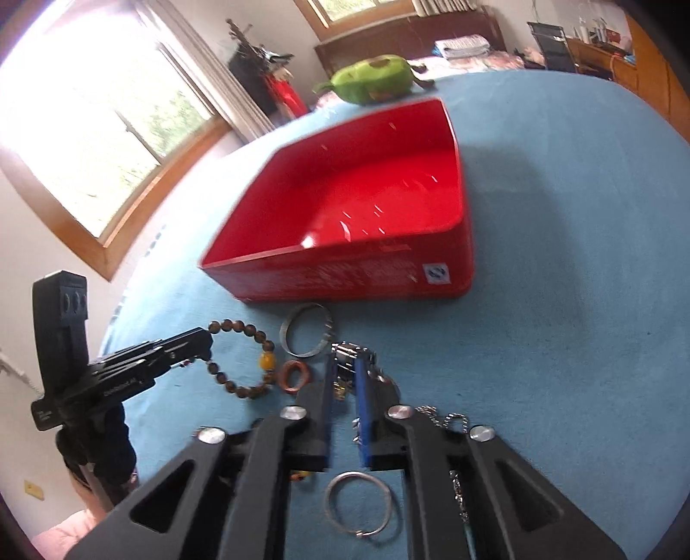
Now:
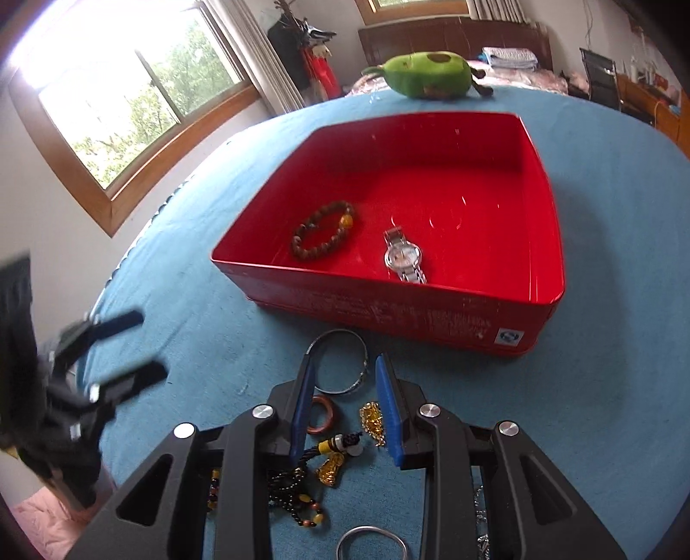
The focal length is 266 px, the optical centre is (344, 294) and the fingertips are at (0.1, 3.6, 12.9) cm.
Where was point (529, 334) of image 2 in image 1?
[456, 267]
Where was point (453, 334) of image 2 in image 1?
[392, 282]
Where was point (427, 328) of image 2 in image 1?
[369, 282]
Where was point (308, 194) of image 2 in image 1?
[276, 207]
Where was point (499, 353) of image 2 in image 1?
[440, 293]
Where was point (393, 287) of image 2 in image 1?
[328, 248]
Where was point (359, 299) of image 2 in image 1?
[309, 269]
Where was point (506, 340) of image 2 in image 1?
[437, 278]
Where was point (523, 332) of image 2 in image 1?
[445, 264]
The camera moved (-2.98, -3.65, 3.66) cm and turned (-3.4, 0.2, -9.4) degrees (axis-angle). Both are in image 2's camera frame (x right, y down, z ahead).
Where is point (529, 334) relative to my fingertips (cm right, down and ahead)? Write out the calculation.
In image 1: (456, 267)
Lens distortion: too large to triangulate
Depth by eye ≈ 11.6 cm
Right of the camera ≈ 9.9 cm
Down from the camera ≈ 2.1 cm
From the fingertips = (right, down, depth) - fingertips = (9.9, 2.1, 11.6) - (0.1, 3.6, 12.9) = (9.8, -1.5, -1.3) cm
Between the fingers? no
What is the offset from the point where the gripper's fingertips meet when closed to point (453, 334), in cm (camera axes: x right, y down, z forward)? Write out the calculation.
In image 1: (392, 282)
Lens distortion: too large to triangulate
Depth by eye ≈ 14.6 cm
Right of the camera ≈ 6.4 cm
Down from the camera ≈ 2.4 cm
From the fingertips = (right, down, depth) - fingertips = (6.4, 2.4, 14.6) - (0.1, 3.6, 12.9) = (6.3, -1.2, 1.7) cm
Between the fingers? no
